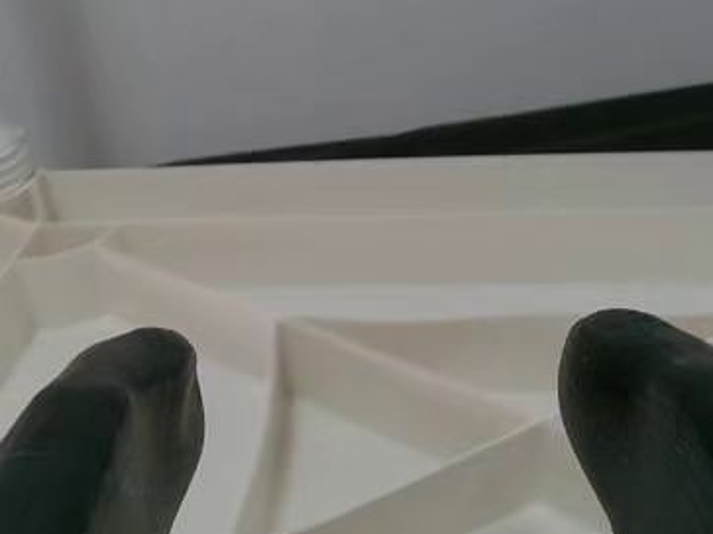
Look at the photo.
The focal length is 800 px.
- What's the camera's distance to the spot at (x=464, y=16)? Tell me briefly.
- The spot at (x=464, y=16) sits 0.532 m from the camera.
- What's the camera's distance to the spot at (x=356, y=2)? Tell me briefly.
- The spot at (x=356, y=2) sits 0.513 m from the camera.
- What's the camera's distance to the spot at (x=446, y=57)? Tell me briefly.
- The spot at (x=446, y=57) sits 0.542 m from the camera.
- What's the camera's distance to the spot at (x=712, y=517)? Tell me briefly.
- The spot at (x=712, y=517) sits 0.067 m from the camera.
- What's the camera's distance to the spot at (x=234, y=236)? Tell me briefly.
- The spot at (x=234, y=236) sits 0.342 m from the camera.
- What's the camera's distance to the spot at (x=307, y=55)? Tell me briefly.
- The spot at (x=307, y=55) sits 0.522 m from the camera.
